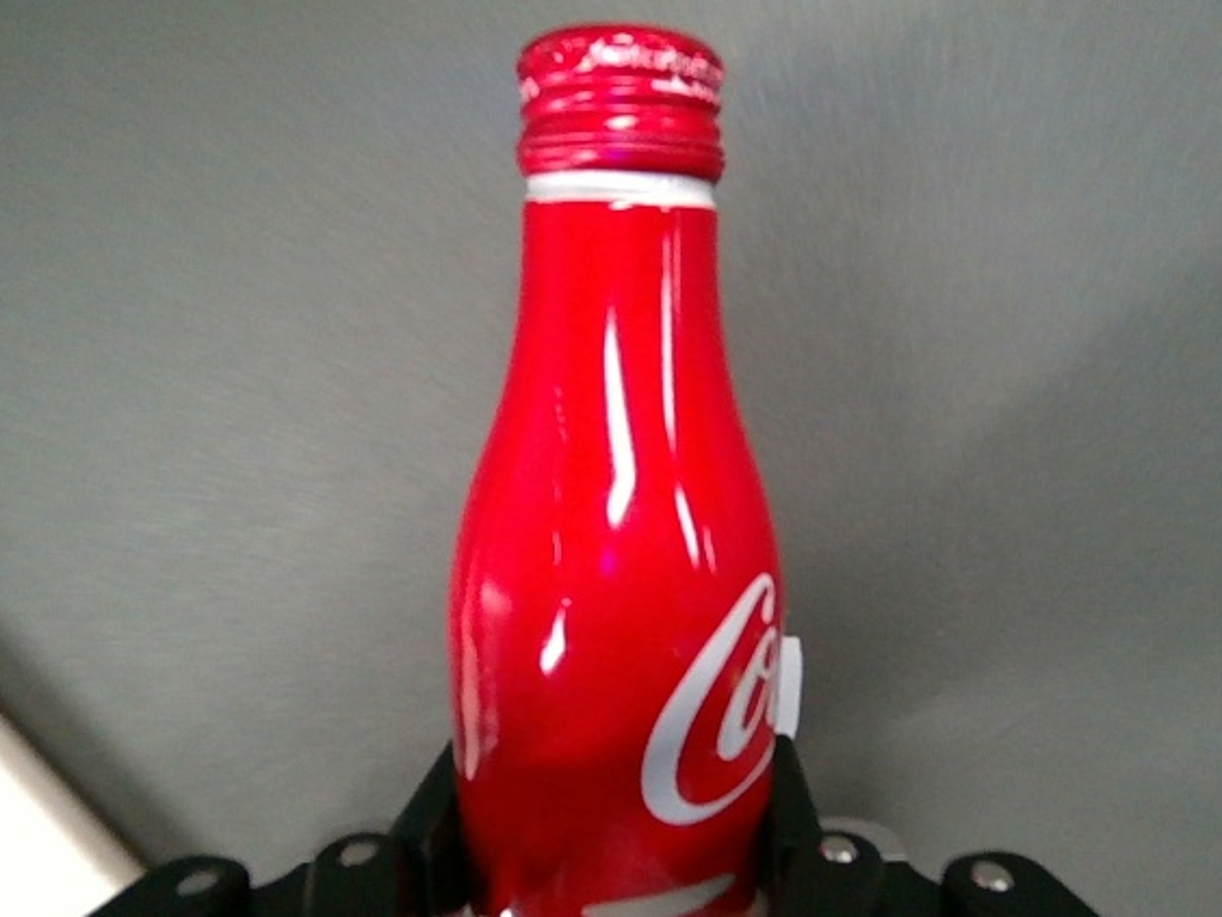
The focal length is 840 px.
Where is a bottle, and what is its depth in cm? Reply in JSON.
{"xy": [616, 595], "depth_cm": 9.7}
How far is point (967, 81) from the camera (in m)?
0.155
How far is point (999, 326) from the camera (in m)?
0.163
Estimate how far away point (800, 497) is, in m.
0.171
